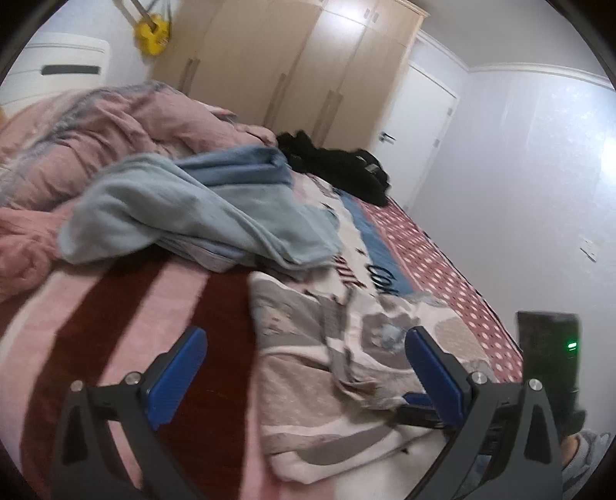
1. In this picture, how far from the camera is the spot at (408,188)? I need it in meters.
2.733 meters
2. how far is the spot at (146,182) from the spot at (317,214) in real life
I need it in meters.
0.279 meters
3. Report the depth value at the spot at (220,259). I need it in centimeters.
28.4 centimeters
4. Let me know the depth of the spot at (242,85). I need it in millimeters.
1489 millimeters
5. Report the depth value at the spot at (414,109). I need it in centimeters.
215.5 centimeters
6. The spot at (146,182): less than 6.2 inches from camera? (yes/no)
no
